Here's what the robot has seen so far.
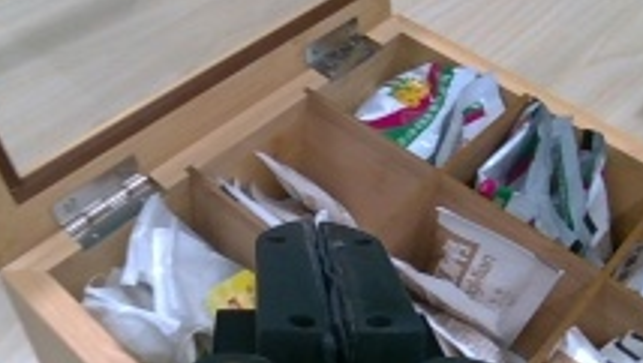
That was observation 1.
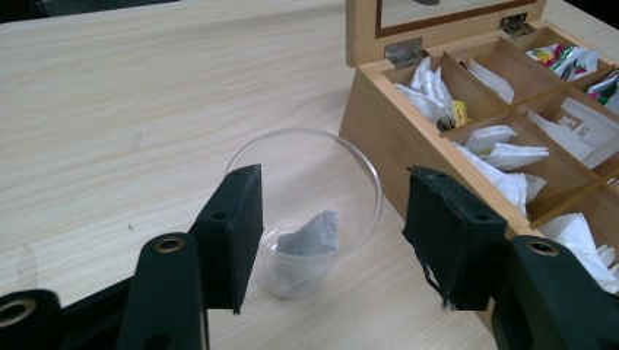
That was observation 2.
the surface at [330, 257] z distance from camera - 12.5 cm
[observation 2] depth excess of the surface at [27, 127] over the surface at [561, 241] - 8.1 cm
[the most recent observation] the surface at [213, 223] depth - 7.2 cm
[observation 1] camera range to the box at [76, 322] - 19.9 cm
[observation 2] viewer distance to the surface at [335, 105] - 31.4 cm
